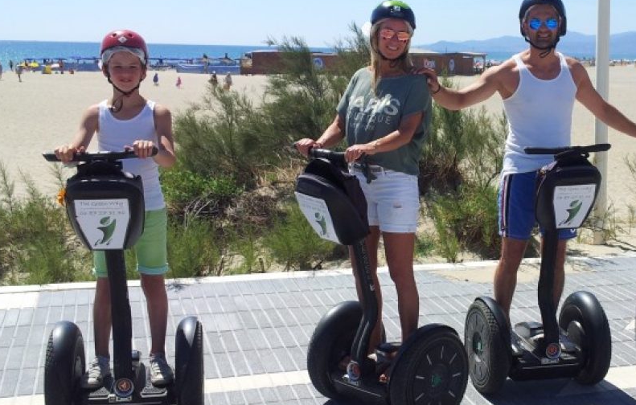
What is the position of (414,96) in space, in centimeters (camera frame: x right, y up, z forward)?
(45, 49, 359)

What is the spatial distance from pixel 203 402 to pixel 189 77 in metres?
50.0

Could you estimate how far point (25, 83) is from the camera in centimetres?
4247

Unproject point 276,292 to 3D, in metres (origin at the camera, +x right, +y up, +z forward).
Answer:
(-0.31, -0.67, 5.73)

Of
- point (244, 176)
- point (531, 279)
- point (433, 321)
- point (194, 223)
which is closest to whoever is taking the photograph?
point (433, 321)

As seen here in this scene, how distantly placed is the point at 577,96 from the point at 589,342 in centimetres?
131

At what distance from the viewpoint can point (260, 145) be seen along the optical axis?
992 centimetres

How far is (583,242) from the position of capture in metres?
7.58

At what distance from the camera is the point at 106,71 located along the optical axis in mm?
3630

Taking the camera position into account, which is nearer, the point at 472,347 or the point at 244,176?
the point at 472,347

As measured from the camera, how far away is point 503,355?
12.9 ft

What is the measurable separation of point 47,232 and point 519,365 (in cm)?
532

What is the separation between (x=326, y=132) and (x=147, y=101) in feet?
3.03

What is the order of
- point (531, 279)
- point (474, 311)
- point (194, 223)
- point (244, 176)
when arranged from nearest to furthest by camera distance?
point (474, 311), point (531, 279), point (194, 223), point (244, 176)

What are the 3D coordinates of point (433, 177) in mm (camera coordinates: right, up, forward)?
(1405, 307, 9410)

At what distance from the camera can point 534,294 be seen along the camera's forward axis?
5.79 metres

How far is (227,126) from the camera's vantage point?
10193 millimetres

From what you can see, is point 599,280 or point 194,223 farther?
point 194,223

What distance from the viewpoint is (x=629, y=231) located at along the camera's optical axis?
832 cm

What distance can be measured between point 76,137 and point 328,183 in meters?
1.21

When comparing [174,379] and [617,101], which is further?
[617,101]

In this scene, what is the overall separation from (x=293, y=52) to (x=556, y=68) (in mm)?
6907

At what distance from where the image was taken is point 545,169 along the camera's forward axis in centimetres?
382
